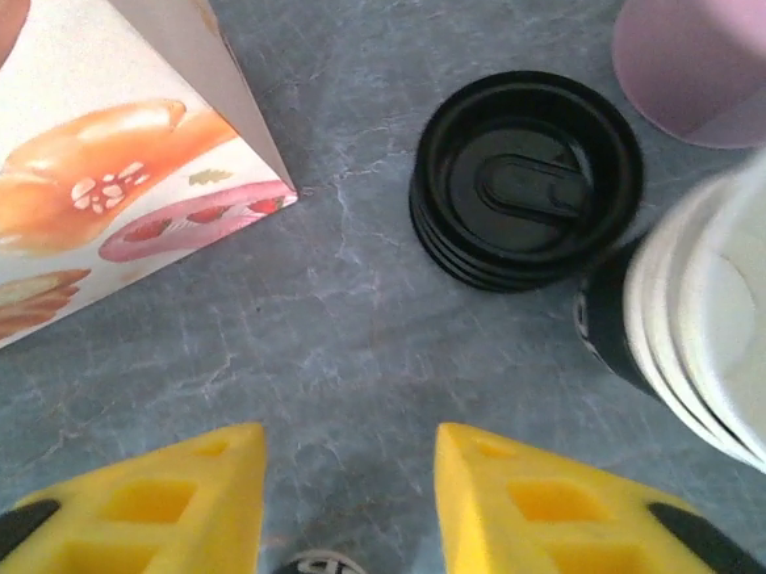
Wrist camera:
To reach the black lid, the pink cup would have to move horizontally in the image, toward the left.
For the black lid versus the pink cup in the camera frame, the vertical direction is down.
